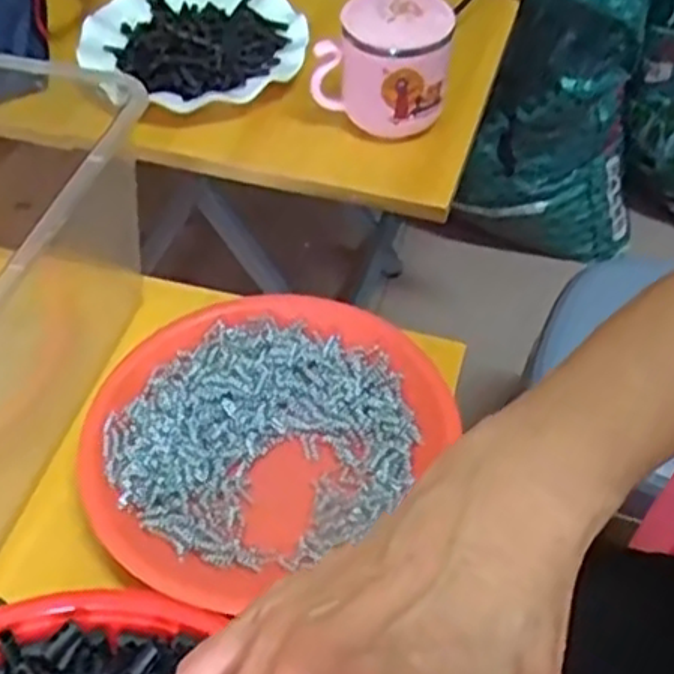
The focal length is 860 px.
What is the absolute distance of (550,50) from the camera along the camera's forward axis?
1.036 m

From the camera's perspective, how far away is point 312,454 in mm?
470

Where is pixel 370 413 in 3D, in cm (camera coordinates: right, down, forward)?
(1.8, 4.3, 47.9)

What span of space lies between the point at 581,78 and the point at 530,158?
0.135m

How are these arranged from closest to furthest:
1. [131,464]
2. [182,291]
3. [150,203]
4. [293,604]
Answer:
[293,604] < [131,464] < [182,291] < [150,203]

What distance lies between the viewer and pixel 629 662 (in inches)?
18.28

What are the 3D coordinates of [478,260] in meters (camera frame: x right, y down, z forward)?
(0.209, -0.113, 1.281)

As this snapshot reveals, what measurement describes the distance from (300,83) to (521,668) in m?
0.551

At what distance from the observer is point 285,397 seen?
0.486 meters

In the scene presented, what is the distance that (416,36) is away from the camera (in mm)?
613

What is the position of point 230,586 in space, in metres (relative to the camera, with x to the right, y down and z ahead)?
(-0.051, 0.119, 0.409)

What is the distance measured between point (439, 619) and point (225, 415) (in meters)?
0.263

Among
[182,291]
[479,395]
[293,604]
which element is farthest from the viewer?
[479,395]

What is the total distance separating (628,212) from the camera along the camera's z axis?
4.347 feet

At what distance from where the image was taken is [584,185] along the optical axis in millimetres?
1222

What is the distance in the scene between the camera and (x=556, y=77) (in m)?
1.072

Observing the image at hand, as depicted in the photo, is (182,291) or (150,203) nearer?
(182,291)

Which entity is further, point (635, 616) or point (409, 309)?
point (409, 309)

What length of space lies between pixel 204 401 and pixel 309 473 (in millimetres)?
70

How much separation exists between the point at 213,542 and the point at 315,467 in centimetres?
6.8

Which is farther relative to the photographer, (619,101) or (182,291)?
(619,101)

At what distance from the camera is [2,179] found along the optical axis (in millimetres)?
646

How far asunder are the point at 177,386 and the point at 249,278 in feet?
1.762
